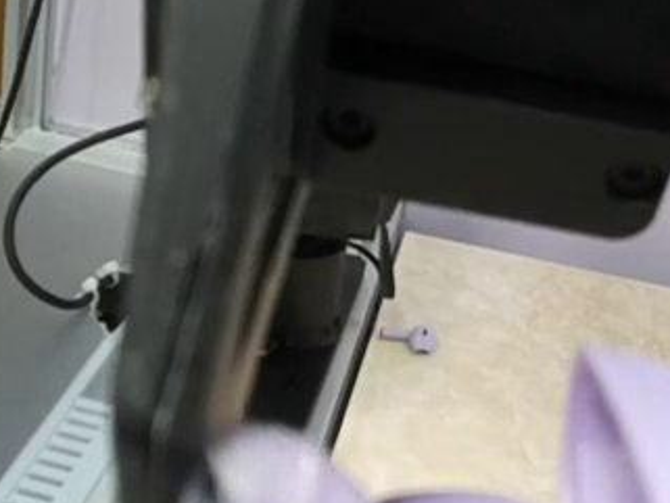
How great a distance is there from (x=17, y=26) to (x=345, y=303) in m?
0.325

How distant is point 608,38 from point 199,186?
2.90 inches

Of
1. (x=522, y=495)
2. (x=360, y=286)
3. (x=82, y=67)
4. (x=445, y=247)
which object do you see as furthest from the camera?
(x=82, y=67)

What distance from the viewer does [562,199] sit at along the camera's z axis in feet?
0.460

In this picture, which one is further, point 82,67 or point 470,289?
point 82,67

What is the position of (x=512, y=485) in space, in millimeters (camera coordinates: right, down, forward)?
(85, 114, 510)

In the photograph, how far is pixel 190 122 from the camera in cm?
7.6

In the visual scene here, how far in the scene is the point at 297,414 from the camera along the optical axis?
534 millimetres

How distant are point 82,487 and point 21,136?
38.3 centimetres

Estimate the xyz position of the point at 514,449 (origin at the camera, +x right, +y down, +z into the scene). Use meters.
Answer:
(0.091, 0.102, 0.536)

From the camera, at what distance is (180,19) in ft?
0.263

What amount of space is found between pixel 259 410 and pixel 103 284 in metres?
0.134

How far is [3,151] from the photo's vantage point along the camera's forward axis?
75.5 cm

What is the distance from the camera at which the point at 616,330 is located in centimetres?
66.1

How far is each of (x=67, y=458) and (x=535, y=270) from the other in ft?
1.183

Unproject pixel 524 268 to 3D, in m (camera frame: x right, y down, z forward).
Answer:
(0.130, 0.012, 0.721)

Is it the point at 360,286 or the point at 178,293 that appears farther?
the point at 360,286

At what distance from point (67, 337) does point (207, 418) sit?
0.510 meters

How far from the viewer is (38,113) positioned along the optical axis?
0.794 metres

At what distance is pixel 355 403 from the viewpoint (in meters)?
0.555

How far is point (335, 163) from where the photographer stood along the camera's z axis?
5.58 inches

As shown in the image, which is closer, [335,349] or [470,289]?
[335,349]

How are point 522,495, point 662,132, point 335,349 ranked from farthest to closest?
point 335,349
point 522,495
point 662,132
